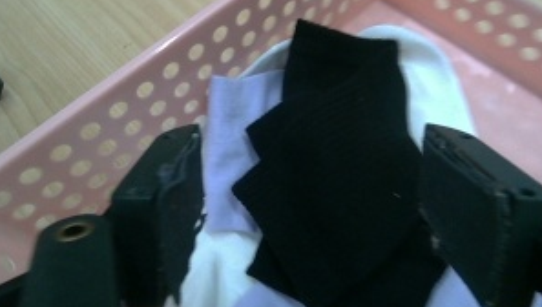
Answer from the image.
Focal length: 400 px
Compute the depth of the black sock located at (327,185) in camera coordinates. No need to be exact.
around 180 mm
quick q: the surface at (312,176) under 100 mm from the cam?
no
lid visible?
no
